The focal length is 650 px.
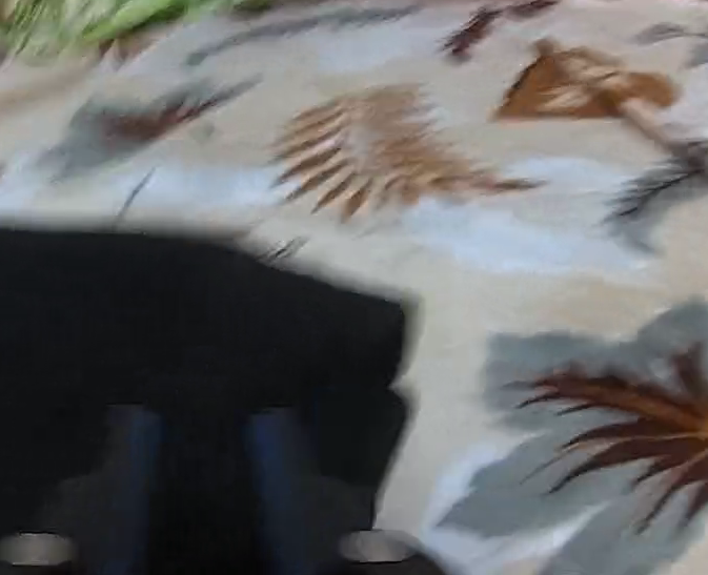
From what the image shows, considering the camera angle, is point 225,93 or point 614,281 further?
point 225,93

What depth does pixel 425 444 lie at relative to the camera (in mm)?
222

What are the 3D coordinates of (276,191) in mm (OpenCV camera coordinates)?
(-42, -52, 347)

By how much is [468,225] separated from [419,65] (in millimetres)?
199

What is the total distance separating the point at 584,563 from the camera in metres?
0.176

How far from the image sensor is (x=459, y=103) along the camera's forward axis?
40.6cm

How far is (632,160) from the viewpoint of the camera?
34.1 centimetres

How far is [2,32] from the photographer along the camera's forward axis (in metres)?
0.611

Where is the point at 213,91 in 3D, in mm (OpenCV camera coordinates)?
(-101, -145, 454)

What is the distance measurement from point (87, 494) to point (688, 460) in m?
0.198

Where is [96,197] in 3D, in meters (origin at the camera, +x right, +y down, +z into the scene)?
(-0.146, -0.052, 0.345)

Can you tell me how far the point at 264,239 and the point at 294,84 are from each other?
0.179 m

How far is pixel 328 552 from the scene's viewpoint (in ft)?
0.259

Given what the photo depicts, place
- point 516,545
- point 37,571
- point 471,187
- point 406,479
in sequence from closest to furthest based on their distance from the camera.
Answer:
1. point 37,571
2. point 516,545
3. point 406,479
4. point 471,187

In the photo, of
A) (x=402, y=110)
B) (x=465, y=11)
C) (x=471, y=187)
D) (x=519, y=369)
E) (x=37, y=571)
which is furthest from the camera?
(x=465, y=11)

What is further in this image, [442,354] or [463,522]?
[442,354]

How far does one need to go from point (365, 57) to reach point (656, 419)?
0.358 m

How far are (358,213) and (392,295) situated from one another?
0.210 ft

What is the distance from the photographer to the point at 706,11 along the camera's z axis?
482 millimetres

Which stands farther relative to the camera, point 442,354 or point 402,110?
point 402,110

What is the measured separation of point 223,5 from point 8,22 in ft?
0.845

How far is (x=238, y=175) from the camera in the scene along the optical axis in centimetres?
35.6

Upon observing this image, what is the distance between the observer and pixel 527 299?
0.269m
